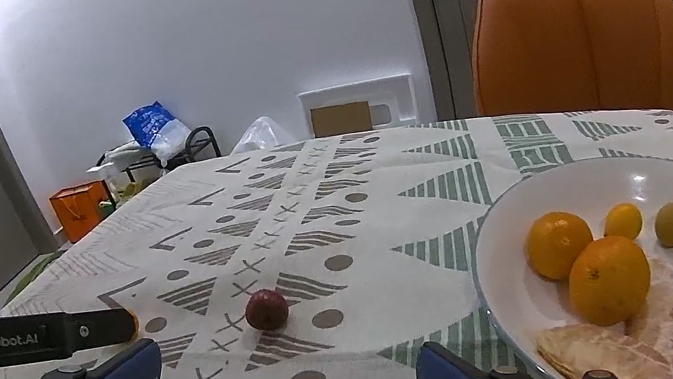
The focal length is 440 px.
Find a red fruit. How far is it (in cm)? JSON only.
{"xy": [266, 312], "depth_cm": 24.9}
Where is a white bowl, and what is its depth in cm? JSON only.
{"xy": [525, 303], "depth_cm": 18.7}
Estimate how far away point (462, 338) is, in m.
0.200
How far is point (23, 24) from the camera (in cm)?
194.2
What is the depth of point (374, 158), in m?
0.412
